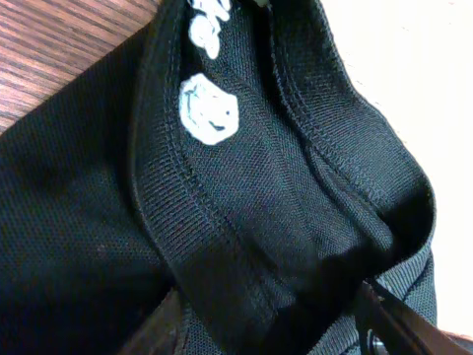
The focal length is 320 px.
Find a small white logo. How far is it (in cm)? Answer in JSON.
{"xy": [208, 106], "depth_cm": 8.3}
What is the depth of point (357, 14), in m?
0.11
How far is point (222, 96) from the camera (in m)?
0.08
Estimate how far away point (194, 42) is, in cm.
7.9
